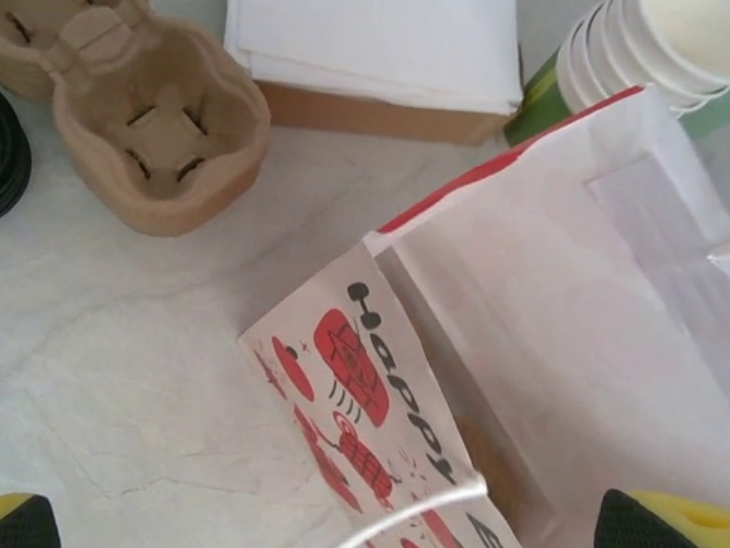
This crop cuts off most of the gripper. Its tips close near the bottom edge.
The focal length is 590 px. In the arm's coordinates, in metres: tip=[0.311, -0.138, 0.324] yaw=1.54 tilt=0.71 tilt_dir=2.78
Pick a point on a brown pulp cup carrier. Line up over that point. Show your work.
Brown pulp cup carrier: pixel (161, 117)
Spot straight below the gripper: (196, 451)
Gap right in the image ≈ -0.032 m
Gap up in the image ≈ 0.203 m
Image right, in the arm's axes = (cos(yaw), sin(yaw)) = (cos(1.54), sin(1.54)) = (0.031, 1.000)
Image up, in the arm's axes = (-sin(yaw), cos(yaw)) = (-1.000, 0.031)
Move = gap right × image right + gap up × image up = -0.032 × (0.031, 1.000) + 0.203 × (-1.000, 0.031) = (-0.204, -0.026) m
New position = tip + move = (0.311, -0.138) + (-0.204, -0.026) = (0.107, -0.164) m
Length of the move = √((-0.204)² + (-0.026)²) = 0.206 m
Lined up before the move (within 0.02 m)? 0.206 ≥ 0.02, so no
